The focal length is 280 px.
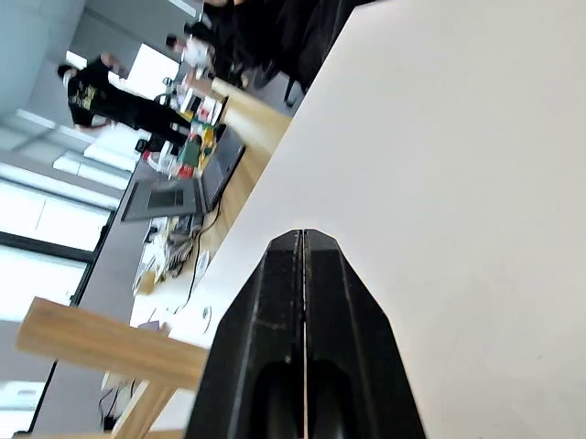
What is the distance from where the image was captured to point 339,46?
0.478 metres

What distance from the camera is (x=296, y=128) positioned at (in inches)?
19.50

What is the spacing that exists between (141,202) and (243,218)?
2.080 feet

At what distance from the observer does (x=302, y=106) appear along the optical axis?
505mm

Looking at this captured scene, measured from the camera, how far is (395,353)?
5.9 cm

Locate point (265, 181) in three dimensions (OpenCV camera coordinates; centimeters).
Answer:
(-6.4, -8.5, 52.1)

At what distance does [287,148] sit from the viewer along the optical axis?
49.8cm

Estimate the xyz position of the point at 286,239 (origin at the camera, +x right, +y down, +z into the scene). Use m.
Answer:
(-0.004, 0.004, 0.083)

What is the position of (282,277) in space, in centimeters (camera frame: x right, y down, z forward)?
(-0.4, 1.2, 6.8)

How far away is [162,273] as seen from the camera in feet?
3.125

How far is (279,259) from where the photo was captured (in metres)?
0.073

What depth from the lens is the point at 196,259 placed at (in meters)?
0.828

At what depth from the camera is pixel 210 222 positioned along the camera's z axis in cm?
88.9
